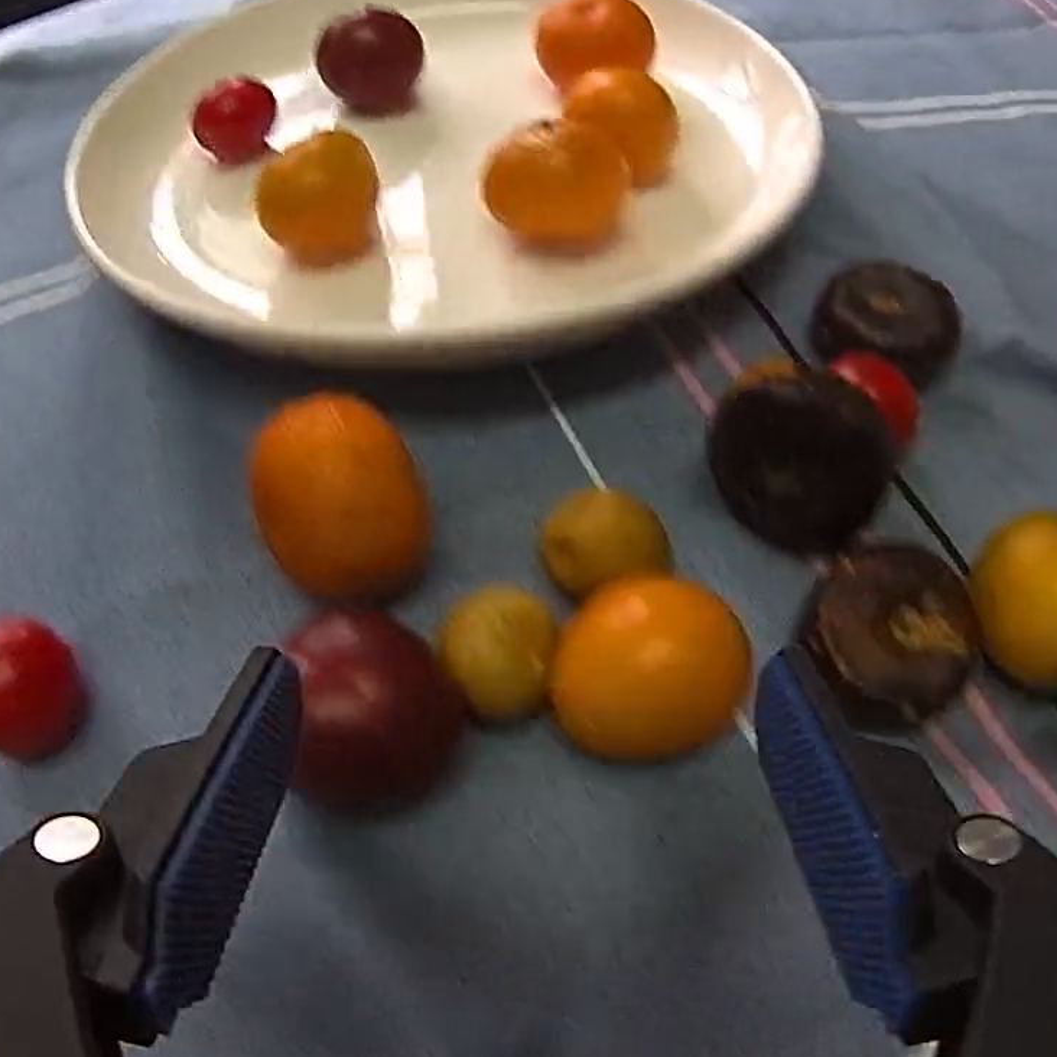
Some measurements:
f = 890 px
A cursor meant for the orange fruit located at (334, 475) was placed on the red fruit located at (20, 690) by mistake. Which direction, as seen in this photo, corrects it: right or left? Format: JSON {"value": "right"}
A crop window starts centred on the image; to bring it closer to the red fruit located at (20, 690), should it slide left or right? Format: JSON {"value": "left"}
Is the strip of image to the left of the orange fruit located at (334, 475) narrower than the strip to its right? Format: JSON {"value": "yes"}
